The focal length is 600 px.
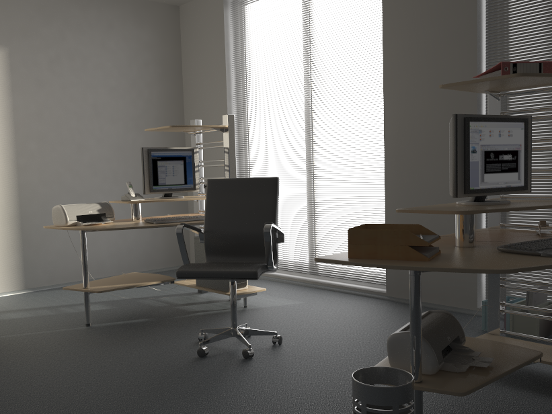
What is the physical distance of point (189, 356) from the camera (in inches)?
138

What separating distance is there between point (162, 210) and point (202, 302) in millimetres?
1991

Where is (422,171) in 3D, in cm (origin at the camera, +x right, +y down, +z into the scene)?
(112, -27, 461)

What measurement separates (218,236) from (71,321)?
1479 mm

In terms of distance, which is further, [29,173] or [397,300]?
[29,173]

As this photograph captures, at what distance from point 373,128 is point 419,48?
82 cm

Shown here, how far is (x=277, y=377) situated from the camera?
10.2 ft

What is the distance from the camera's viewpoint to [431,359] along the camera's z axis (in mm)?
2270

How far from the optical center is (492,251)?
7.90 ft

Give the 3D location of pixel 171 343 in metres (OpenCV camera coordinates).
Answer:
(-0.67, 0.88, 3.80)

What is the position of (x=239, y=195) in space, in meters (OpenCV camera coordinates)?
(-0.24, -0.07, 3.88)

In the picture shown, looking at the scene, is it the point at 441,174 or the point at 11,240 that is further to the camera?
the point at 11,240

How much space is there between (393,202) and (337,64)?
4.69 ft

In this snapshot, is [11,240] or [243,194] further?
[11,240]

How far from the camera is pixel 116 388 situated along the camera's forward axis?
299 centimetres

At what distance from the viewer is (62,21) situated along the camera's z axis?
19.3 ft

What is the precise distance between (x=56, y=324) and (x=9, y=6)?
3.10m

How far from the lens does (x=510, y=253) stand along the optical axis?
7.68 ft

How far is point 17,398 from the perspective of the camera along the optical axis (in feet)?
9.48

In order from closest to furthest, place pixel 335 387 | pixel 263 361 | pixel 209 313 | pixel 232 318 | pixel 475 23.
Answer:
pixel 335 387, pixel 263 361, pixel 232 318, pixel 475 23, pixel 209 313

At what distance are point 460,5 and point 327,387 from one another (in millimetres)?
2884

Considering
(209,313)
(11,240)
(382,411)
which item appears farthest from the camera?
(11,240)

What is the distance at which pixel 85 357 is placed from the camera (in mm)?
3524
